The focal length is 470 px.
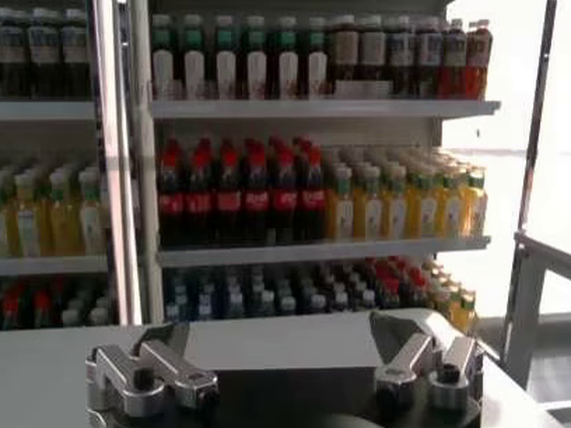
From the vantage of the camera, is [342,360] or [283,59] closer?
[342,360]

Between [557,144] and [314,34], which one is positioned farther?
[557,144]

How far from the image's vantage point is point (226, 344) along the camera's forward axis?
0.562 m

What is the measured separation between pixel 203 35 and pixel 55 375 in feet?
2.748

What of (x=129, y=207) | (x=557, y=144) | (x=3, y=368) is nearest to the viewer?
(x=3, y=368)

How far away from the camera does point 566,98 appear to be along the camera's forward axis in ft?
6.145

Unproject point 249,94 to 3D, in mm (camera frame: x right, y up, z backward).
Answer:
(-87, 284, -1113)

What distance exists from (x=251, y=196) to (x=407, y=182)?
41.0 cm

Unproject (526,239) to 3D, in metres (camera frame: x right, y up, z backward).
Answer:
(0.540, -0.059, -1.054)

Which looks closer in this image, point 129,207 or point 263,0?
point 129,207

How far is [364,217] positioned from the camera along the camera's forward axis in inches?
46.60

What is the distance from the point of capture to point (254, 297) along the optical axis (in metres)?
1.207

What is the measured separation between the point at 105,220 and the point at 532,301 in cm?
99.6

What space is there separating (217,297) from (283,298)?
0.184 meters

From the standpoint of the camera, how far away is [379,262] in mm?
1373

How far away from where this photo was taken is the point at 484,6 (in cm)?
163.7

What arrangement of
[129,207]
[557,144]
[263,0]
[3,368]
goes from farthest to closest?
[557,144] → [263,0] → [129,207] → [3,368]

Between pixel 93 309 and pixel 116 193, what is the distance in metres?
0.388

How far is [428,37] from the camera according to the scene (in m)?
1.150

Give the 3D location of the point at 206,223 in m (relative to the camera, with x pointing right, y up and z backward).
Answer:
(-0.195, -0.023, -1.134)

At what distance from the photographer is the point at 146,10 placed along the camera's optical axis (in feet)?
3.374

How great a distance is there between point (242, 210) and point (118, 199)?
1.022 ft

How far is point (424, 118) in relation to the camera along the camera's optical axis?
60.36 inches
